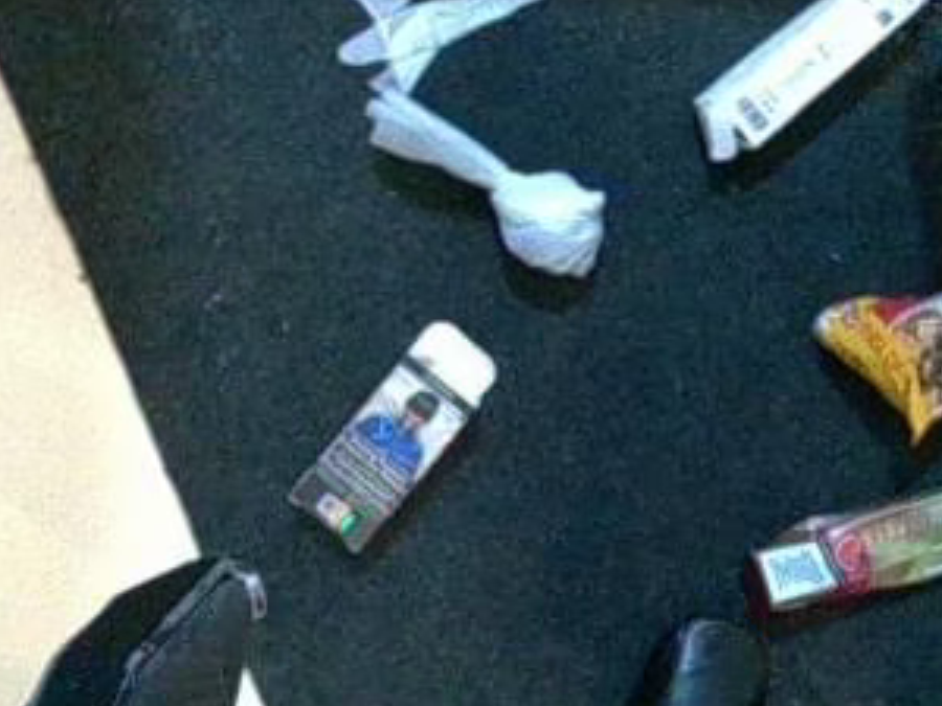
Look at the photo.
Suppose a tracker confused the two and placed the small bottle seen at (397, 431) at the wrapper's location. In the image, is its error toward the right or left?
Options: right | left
right
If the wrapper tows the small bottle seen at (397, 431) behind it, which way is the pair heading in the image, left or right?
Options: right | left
right
